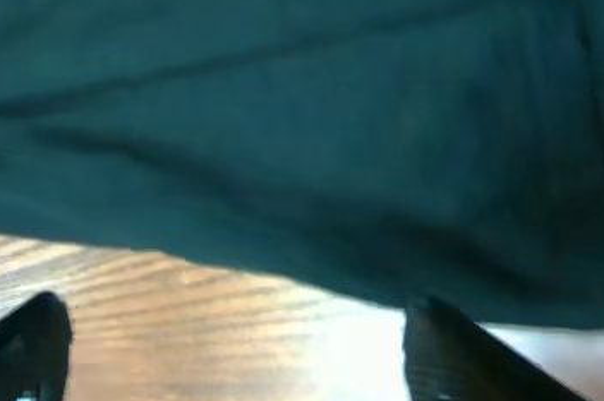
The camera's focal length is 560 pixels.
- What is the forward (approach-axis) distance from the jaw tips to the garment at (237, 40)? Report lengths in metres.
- 0.155 meters
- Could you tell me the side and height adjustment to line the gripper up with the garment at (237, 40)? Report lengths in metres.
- right 0.000 meters and up 0.005 meters
